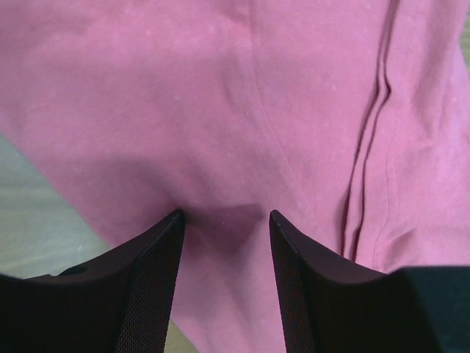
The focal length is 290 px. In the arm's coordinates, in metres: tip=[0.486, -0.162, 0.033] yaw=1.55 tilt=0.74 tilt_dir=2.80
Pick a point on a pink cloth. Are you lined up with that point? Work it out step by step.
Pink cloth: at (225, 110)
Where the gripper would land if it went straight down: (223, 214)
Error right in the image ≈ 0.002 m
Error up in the image ≈ 0.053 m
Image right, in the arm's axes = (cos(yaw), sin(yaw)) = (cos(1.55), sin(1.55)) = (0.021, 1.000)
Image up, in the arm's axes = (-sin(yaw), cos(yaw)) = (-1.000, 0.021)
Move = error right × image right + error up × image up = 0.002 × (0.021, 1.000) + 0.053 × (-1.000, 0.021) = (-0.053, 0.003) m
Goal = tip + move = (0.486, -0.162) + (-0.053, 0.003) = (0.433, -0.159) m
Distance to move = √((-0.053)² + 0.003²) = 0.053 m
Lined up (within 0.02 m)? 0.053 ≥ 0.02, so no
